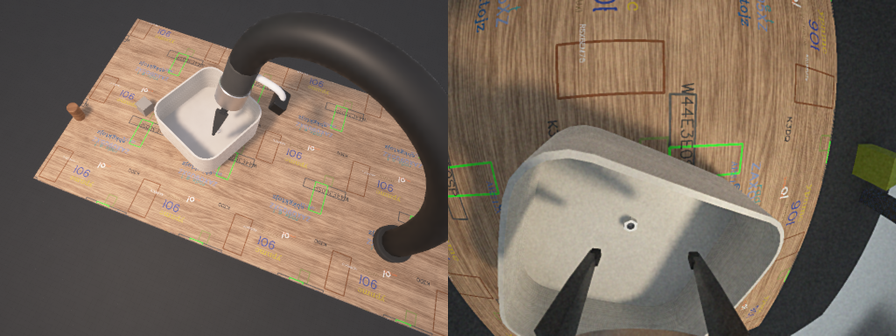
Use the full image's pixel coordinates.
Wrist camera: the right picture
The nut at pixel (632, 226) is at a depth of 0.211 meters.
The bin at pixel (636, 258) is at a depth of 0.232 meters.
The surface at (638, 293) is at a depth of 0.254 meters.
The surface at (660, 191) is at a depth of 0.211 meters.
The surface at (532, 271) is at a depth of 0.200 meters.
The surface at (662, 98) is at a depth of 0.185 meters.
